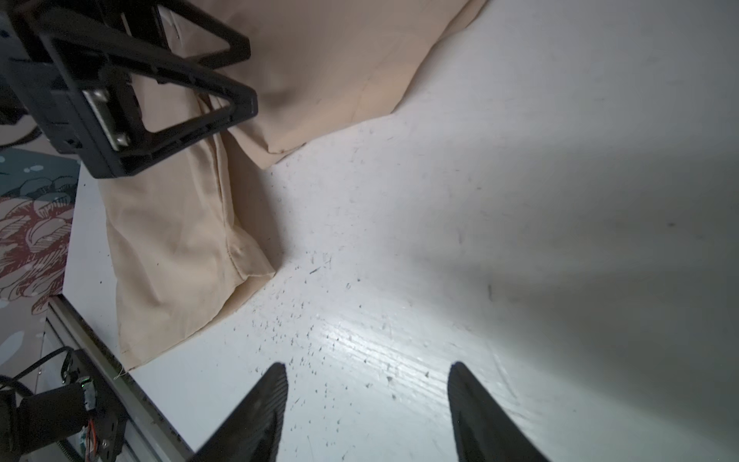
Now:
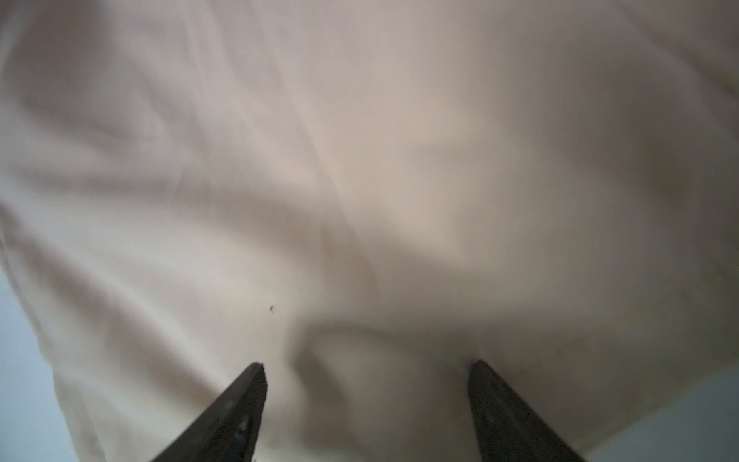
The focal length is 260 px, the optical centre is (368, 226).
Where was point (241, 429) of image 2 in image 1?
on the gripper
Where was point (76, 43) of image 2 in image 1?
[167, 181]
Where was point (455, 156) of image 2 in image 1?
[296, 165]
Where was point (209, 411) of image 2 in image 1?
on the gripper
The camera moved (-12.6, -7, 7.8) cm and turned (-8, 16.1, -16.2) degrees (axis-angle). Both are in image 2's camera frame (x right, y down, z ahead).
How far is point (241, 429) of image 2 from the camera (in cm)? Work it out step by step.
Match in image 1: it moves with the camera, so can't triangulate
Depth ≈ 7.8 cm
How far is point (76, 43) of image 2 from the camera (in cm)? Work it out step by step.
Match in image 1: (167, 181)
Lens distortion: small, but non-square pixels can throw off triangulation
Depth ≈ 13.7 cm
